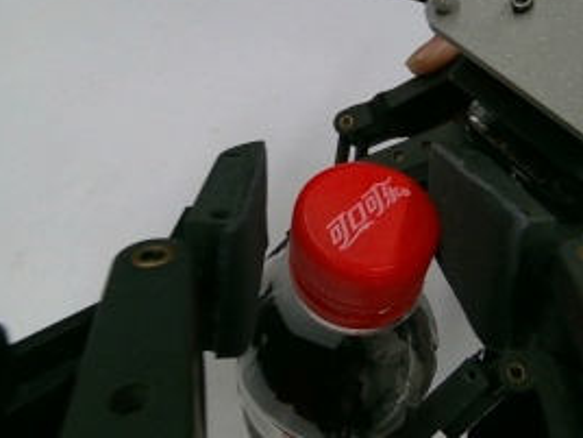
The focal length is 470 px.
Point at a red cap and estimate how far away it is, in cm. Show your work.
Position in the image: (364, 229)
Opposite edges: (333, 324), (384, 169)
Apparent span = √((384 − 333)² + (324 − 169)²) = 163 px
True span ≈ 3.7 cm
Distance = focal length × true span ÷ apparent span = 470 × 3.7 ÷ 163 = 10.7 cm
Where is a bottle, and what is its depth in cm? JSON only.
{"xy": [340, 358], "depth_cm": 11.9}
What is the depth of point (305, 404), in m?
0.12
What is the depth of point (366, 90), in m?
0.39
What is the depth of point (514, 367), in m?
0.14
